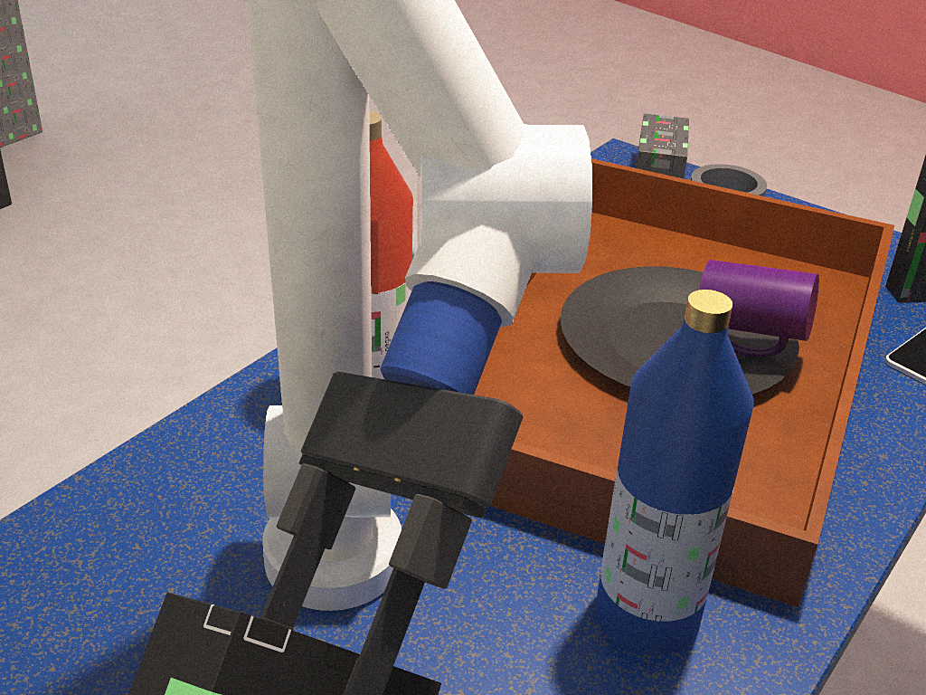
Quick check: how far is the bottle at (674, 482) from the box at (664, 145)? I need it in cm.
83 cm

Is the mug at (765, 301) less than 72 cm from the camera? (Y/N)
N

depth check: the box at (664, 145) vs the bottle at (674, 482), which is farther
The box, I'd say.

